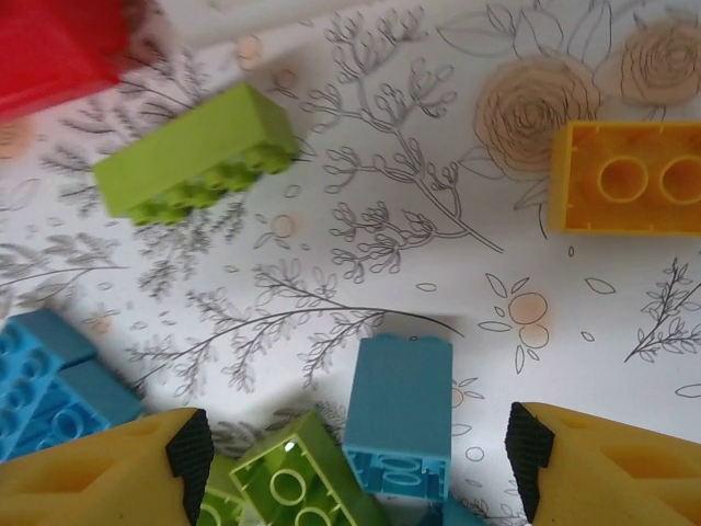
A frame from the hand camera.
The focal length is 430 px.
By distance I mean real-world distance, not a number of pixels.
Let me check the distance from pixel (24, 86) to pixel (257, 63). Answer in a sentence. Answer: The vector from pixel (24, 86) to pixel (257, 63) has a length of 80mm.
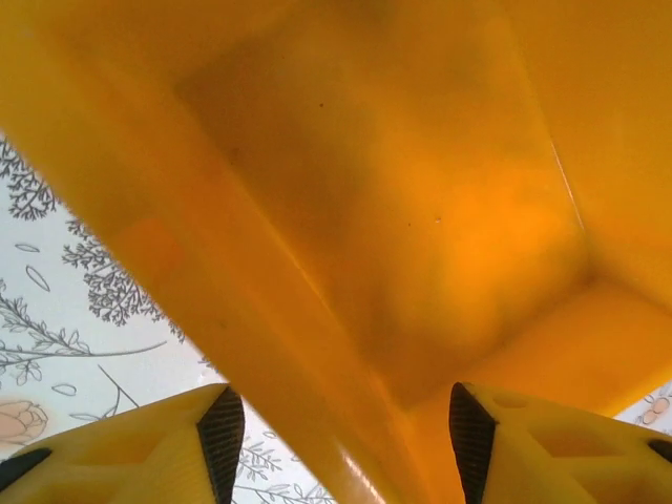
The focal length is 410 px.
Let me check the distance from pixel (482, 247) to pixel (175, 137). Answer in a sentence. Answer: The vector from pixel (482, 247) to pixel (175, 137) has a length of 109mm.
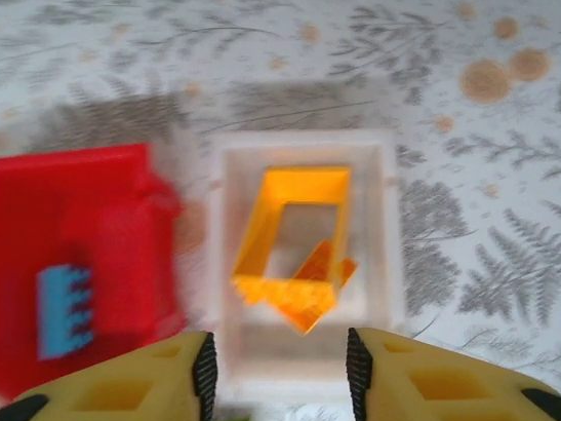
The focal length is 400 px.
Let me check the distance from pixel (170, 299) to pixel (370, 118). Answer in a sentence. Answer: The vector from pixel (170, 299) to pixel (370, 118) has a length of 218mm.
